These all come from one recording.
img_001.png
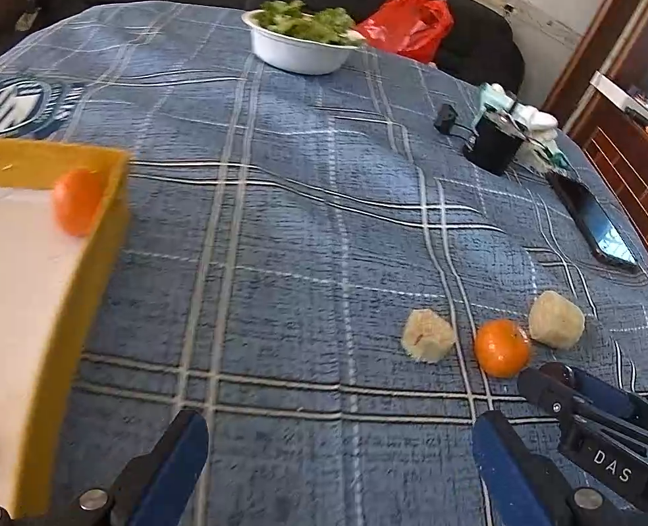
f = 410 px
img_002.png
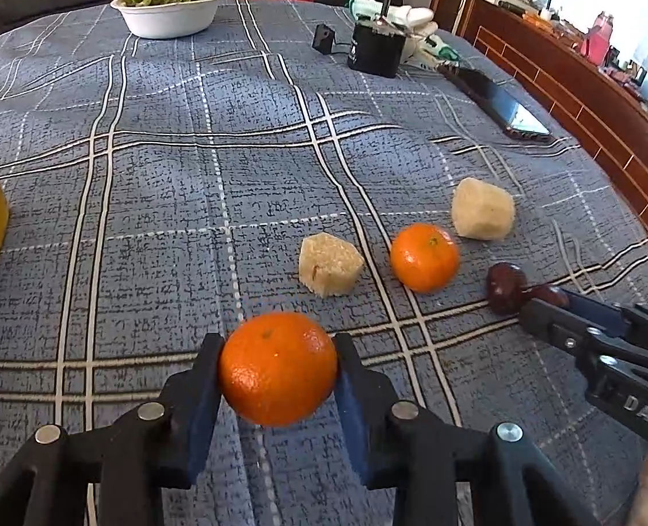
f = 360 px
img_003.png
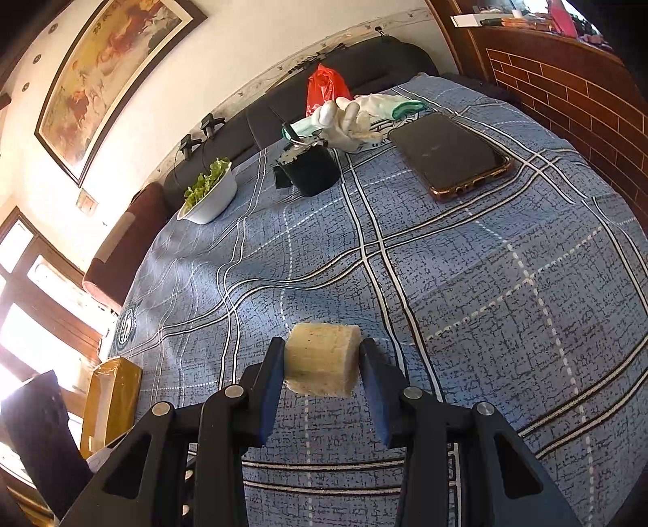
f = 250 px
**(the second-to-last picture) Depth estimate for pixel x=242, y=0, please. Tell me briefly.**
I'd say 43.7 centimeters.

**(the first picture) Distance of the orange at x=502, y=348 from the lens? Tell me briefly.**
About 21.3 centimeters.

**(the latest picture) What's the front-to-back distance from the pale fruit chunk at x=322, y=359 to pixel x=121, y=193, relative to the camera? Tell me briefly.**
149.5 centimeters behind.

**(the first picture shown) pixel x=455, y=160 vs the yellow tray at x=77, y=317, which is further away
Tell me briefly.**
Pixel x=455, y=160 is the farther one.

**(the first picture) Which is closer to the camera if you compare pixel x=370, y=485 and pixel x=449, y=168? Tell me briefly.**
Pixel x=370, y=485 is the nearer one.

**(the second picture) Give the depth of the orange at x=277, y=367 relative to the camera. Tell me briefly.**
That's 9.4 centimeters.

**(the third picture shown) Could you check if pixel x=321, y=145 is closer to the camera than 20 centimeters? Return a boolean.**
false

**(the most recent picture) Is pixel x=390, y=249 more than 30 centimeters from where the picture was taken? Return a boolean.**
false

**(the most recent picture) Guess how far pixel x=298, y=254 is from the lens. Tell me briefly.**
Approximately 23.3 centimeters.

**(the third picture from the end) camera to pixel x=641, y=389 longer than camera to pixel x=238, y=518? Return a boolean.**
true

